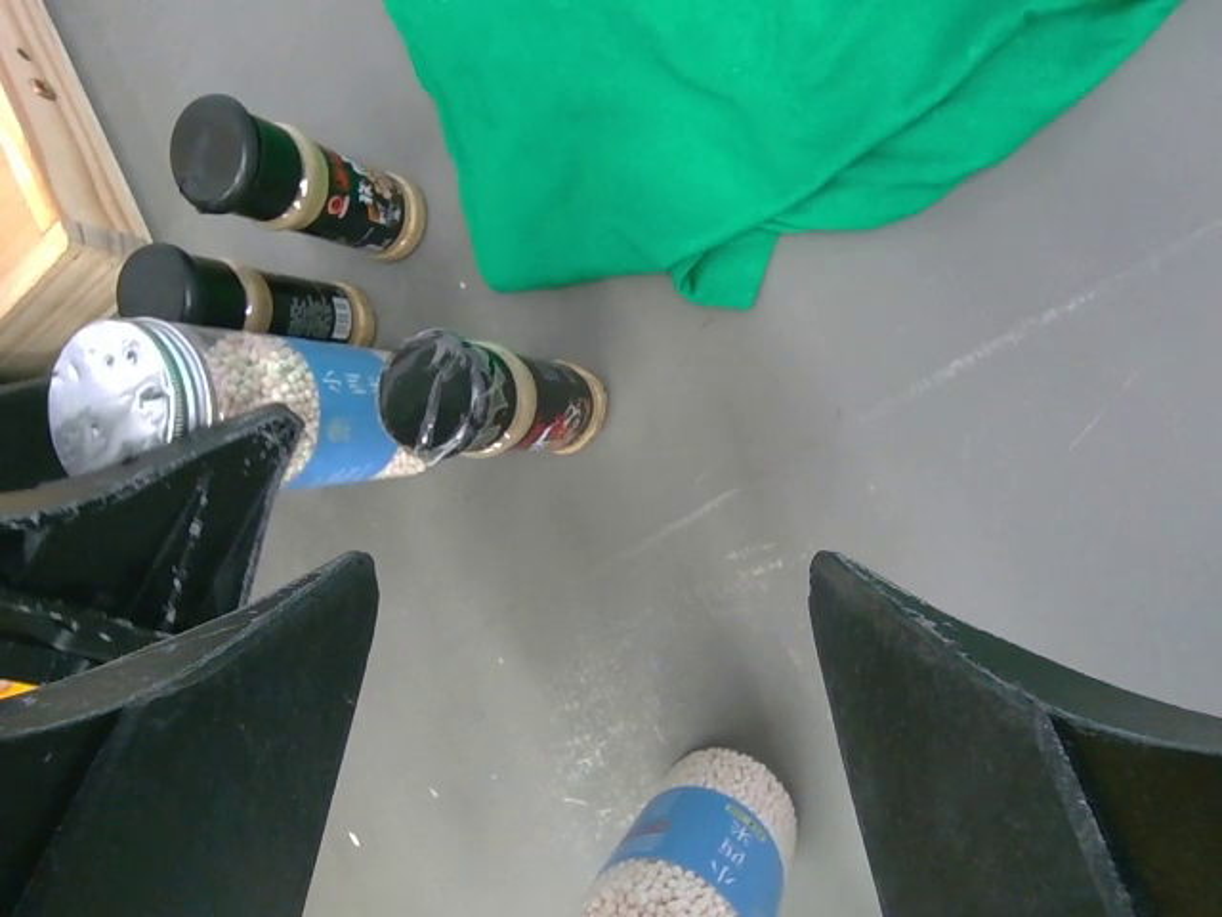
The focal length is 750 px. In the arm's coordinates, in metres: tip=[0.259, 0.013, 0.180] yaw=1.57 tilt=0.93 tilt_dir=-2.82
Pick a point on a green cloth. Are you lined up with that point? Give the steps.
Green cloth: pixel (631, 134)
Going straight down, the gripper lands at: (758, 511)
Gap right in the picture ≈ -0.045 m
Gap up in the picture ≈ 0.148 m
Picture right, in the arm's axes = (cos(yaw), sin(yaw)) = (cos(1.57), sin(1.57)) = (0.001, 1.000)
Picture up, in the arm's axes = (-sin(yaw), cos(yaw)) = (-1.000, 0.001)
Move = gap right · picture right + gap up · picture up = -0.045 · (0.001, 1.000) + 0.148 · (-1.000, 0.001) = (-0.148, -0.045) m
Target = tip + move = (0.259, 0.013) + (-0.148, -0.045) = (0.111, -0.032) m
Distance to move = √((-0.148)² + (-0.045)²) = 0.155 m
Lined up (within 0.02 m)? 0.155 ≥ 0.02, so no
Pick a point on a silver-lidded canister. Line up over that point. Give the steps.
Silver-lidded canister: pixel (128, 381)
Going straight down, the gripper lands at: (758, 511)
Gap right in the picture ≈ -0.157 m
Gap up in the picture ≈ 0.043 m
Picture right, in the arm's axes = (cos(yaw), sin(yaw)) = (cos(1.57), sin(1.57)) = (0.001, 1.000)
Picture up, in the arm's axes = (-sin(yaw), cos(yaw)) = (-1.000, 0.001)
Move = gap right · picture right + gap up · picture up = -0.157 · (0.001, 1.000) + 0.043 · (-1.000, 0.001) = (-0.043, -0.157) m
Target = tip + move = (0.259, 0.013) + (-0.043, -0.157) = (0.216, -0.144) m
Distance to move = √((-0.043)² + (-0.157)²) = 0.163 m
Lined up before moving (within 0.02 m)? 0.163 ≥ 0.02, so no
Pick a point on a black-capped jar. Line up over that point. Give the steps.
Black-capped jar: pixel (252, 167)
Going straight down, the gripper lands at: (758, 511)
Gap right in the picture ≈ -0.156 m
Gap up in the picture ≈ 0.122 m
Picture right, in the arm's axes = (cos(yaw), sin(yaw)) = (cos(1.57), sin(1.57)) = (0.001, 1.000)
Picture up, in the arm's axes = (-sin(yaw), cos(yaw)) = (-1.000, 0.001)
Move = gap right · picture right + gap up · picture up = -0.156 · (0.001, 1.000) + 0.122 · (-1.000, 0.001) = (-0.122, -0.156) m
Target = tip + move = (0.259, 0.013) + (-0.122, -0.156) = (0.137, -0.143) m
Distance to move = √((-0.122)² + (-0.156)²) = 0.198 m
Lined up before moving (within 0.02 m)? 0.198 ≥ 0.02, so no
